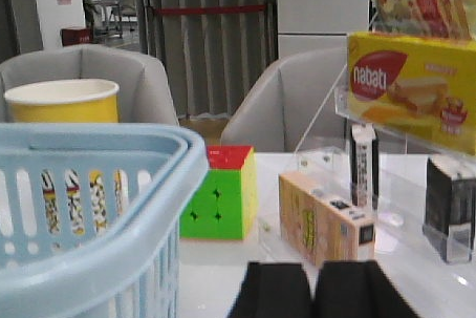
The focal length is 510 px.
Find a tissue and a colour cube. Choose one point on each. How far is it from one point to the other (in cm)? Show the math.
Tissue: pixel (451, 208), depth ≈ 41.3 cm
Colour cube: pixel (220, 192), depth ≈ 60.0 cm
Gap across the image ≈ 21.4 cm
Depth gap = 60.0 - 41.3 = 18.7 cm
Total distance = √(gap across the image² + depth gap²) = √(21.4² + 18.7²) = 28.4 cm
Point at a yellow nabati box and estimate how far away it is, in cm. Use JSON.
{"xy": [430, 90], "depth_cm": 47.9}
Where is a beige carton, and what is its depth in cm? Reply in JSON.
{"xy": [323, 216], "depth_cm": 51.2}
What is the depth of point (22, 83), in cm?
105.6
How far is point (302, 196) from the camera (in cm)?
54.6
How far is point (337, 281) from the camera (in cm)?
10.3
